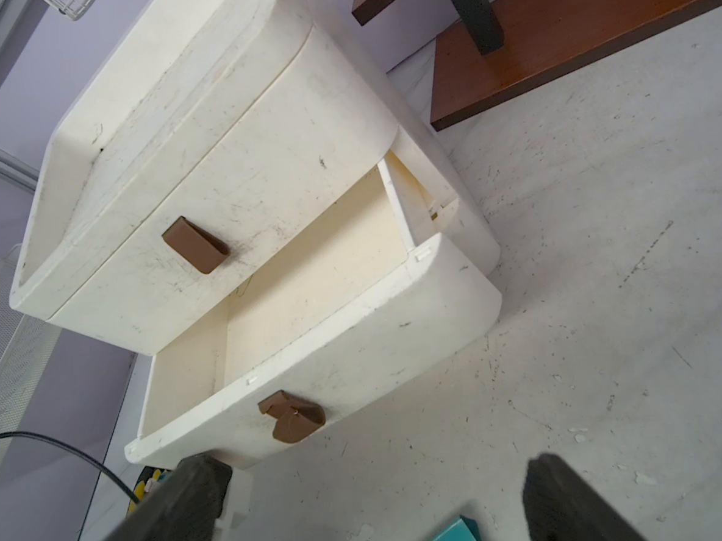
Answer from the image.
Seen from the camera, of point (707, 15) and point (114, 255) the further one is point (707, 15).
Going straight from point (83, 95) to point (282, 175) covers 250mm.
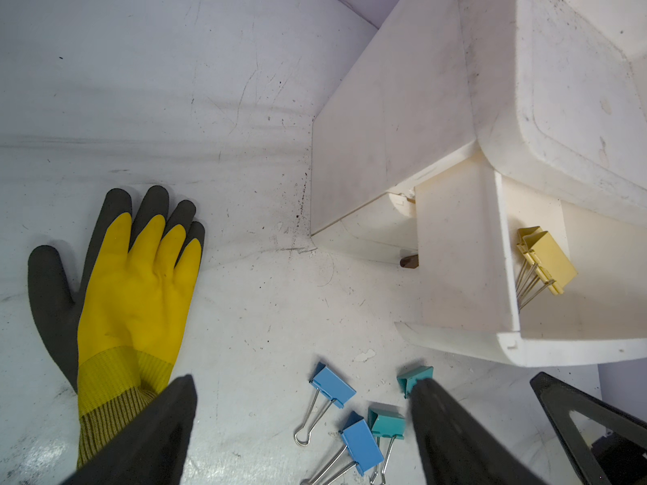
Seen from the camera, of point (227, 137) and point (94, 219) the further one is point (227, 137).
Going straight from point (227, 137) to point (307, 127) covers 119mm.
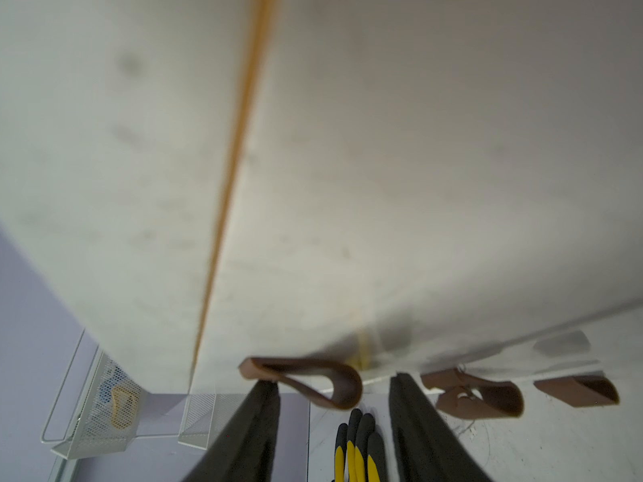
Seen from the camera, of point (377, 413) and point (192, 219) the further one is point (377, 413).
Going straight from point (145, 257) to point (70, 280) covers 19mm.
